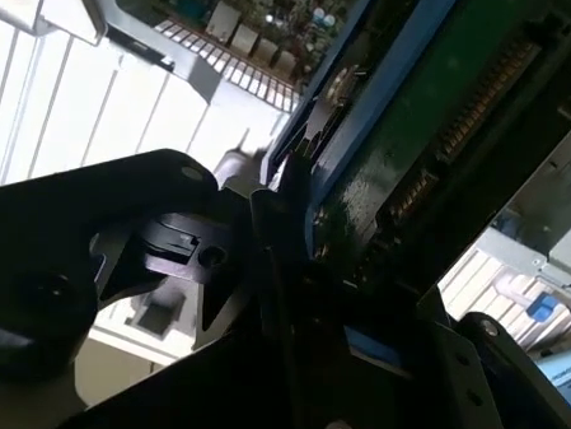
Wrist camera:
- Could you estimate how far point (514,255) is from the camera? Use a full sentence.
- Point (514,255) sits 298 mm from the camera.
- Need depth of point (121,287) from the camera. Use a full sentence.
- Relative to the camera, point (121,287) sits at a depth of 98 mm.
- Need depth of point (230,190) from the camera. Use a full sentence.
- The depth of point (230,190) is 123 mm.
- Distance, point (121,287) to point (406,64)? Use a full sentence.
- The distance of point (121,287) from point (406,64) is about 75 mm.
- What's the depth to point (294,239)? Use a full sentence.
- From the lens, point (294,239) is about 110 mm away.
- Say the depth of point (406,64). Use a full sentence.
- The distance from the camera to point (406,64) is 108 mm.
